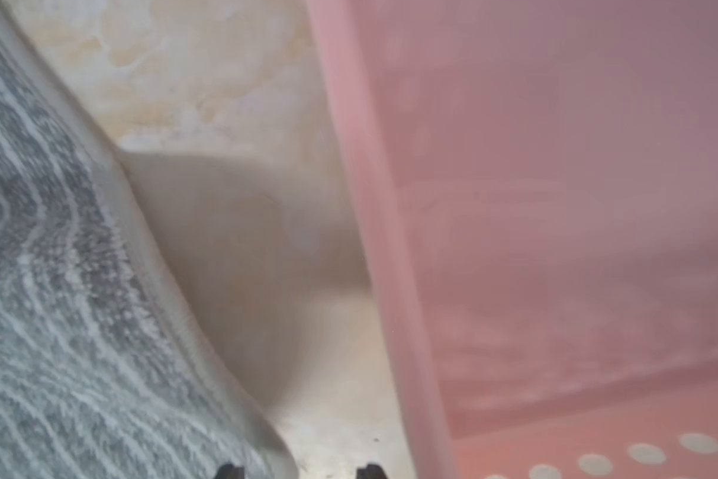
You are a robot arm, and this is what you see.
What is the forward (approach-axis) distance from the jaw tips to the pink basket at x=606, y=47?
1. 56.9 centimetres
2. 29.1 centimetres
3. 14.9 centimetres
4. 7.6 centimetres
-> 4.
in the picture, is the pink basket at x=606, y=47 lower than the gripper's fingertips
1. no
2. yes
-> 1.
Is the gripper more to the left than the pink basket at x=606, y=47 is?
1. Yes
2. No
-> 1.
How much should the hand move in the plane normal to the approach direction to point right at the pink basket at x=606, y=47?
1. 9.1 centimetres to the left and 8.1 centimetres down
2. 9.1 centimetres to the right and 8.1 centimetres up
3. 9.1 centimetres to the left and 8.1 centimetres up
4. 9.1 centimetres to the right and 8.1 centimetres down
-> 2.
